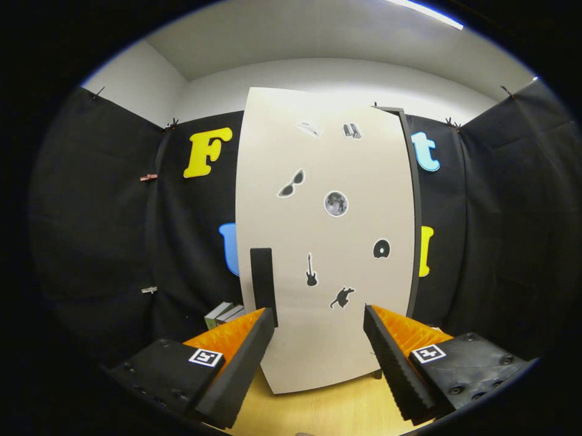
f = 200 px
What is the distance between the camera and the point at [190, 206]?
993 millimeters

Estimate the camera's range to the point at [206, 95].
1181 millimeters

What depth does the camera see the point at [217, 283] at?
922 millimeters

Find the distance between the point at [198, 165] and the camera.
1026 millimeters

